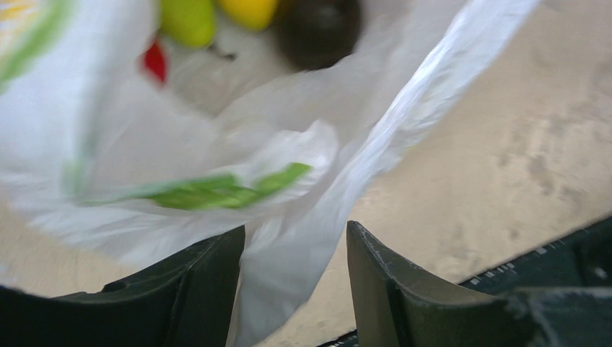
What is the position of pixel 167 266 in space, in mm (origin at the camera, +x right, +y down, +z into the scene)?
(-41, 26, 89)

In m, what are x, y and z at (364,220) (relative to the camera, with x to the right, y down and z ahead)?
(0.047, 0.039, 0.275)

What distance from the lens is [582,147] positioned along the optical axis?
33.9cm

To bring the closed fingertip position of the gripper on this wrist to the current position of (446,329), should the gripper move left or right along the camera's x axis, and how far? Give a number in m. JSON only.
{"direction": "right", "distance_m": 0.029}

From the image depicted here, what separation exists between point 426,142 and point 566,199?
0.193 meters

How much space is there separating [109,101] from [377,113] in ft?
0.653

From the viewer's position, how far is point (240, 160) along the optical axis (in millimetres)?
232

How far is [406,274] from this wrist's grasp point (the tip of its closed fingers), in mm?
73

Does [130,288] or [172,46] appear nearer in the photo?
[130,288]

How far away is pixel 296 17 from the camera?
0.211 m

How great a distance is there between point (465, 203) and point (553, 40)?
194 millimetres

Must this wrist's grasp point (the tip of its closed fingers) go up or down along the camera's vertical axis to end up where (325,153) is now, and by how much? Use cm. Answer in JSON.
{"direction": "up", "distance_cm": 4.2}

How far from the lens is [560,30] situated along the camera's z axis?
317 millimetres

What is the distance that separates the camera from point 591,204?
35.0 centimetres

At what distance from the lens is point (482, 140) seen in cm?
30.2

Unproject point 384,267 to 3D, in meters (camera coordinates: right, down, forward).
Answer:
(0.021, 0.026, 0.089)

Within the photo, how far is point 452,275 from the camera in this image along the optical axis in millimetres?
305

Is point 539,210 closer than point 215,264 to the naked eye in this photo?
No

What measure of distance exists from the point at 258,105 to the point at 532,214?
30.7 centimetres

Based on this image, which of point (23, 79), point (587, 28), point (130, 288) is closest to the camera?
point (130, 288)

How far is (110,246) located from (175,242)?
0.043m

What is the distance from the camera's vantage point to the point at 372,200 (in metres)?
0.275

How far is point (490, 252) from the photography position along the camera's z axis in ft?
1.037

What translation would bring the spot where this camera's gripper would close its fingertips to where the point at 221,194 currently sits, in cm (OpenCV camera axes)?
(-5.6, -1.1, 7.3)

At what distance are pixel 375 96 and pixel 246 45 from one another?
0.111 metres

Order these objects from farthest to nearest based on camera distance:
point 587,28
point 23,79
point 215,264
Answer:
point 587,28 → point 23,79 → point 215,264

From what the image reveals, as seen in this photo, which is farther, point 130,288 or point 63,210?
point 63,210
